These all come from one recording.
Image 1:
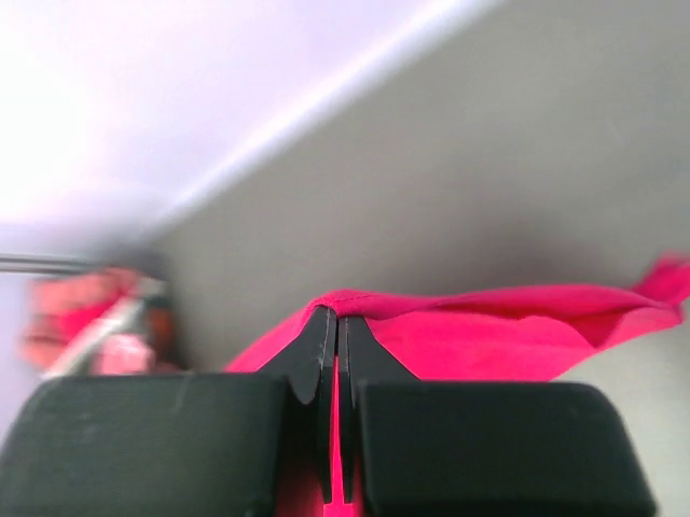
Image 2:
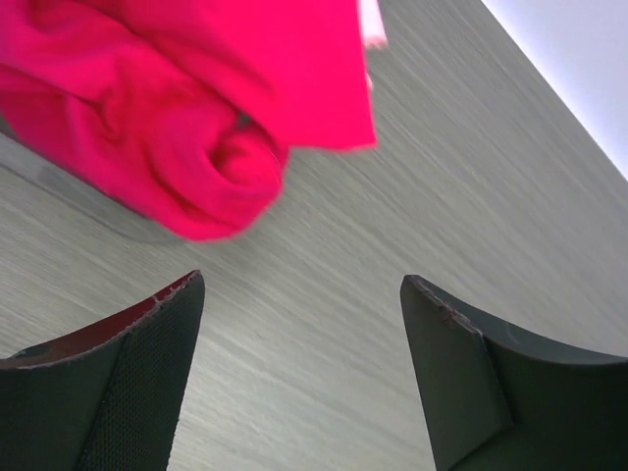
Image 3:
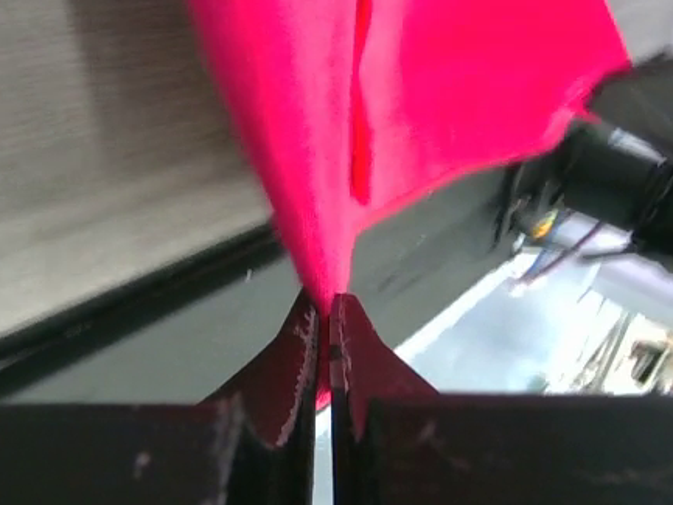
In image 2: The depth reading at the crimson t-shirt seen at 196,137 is 20.3 centimetres.
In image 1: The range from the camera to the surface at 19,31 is 38.8 centimetres.
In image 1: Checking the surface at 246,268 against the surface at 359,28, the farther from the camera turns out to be the surface at 246,268.
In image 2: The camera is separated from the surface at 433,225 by 39.9 centimetres.
